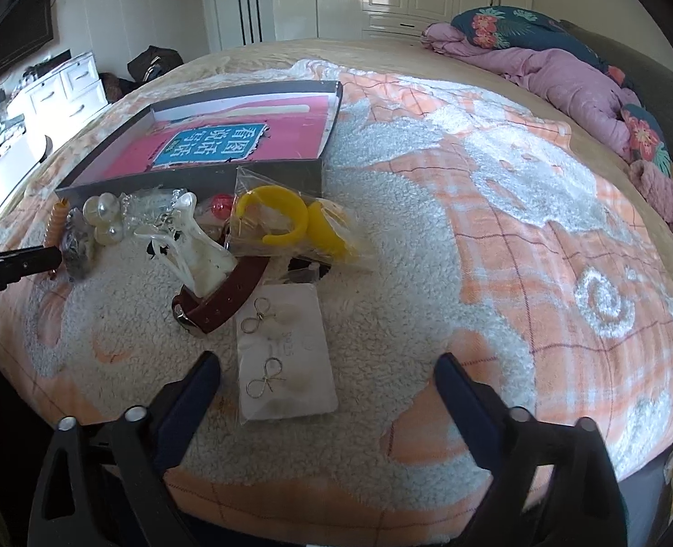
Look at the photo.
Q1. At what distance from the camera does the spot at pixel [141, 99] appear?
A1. Roughly 46.1 cm from the viewpoint.

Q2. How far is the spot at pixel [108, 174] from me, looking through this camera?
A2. 24.5 cm from the camera.

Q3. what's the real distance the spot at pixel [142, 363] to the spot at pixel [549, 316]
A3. About 22.9 cm apart.

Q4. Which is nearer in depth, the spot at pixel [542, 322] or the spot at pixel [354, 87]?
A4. The spot at pixel [542, 322] is in front.

